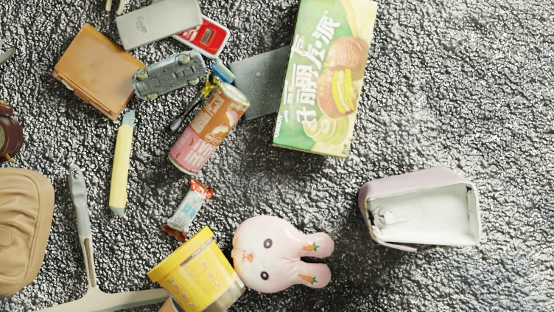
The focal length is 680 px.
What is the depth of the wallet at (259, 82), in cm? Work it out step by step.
Opposite edges: (228, 66), (290, 47)
Physical span across the view ≈ 10.2 cm
Span in the image = √((290 − 228)² + (66 − 47)²) = 65 px
Distance = focal length × physical span ÷ span in the image = 680 × 10.2 ÷ 65 = 106.7 cm
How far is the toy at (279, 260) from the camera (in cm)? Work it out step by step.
Opposite edges: (231, 252), (332, 252)
Physical span across the view ≈ 15.9 cm
Span in the image = 332 − 231 = 101 px
Distance = focal length × physical span ÷ span in the image = 680 × 15.9 ÷ 101 = 107.0 cm
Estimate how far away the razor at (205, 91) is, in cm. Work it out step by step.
Opposite edges: (221, 61), (171, 132)
Physical span across the view ≈ 13.9 cm
Span in the image = √((221 − 171)² + (132 − 61)²) = 87 px
Distance = focal length × physical span ÷ span in the image = 680 × 13.9 ÷ 87 = 108.6 cm
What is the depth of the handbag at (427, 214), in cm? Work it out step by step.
Opposite edges: (358, 207), (479, 207)
Physical span across the view ≈ 17.0 cm
Span in the image = 479 − 358 = 121 px
Distance = focal length × physical span ÷ span in the image = 680 × 17.0 ÷ 121 = 95.5 cm
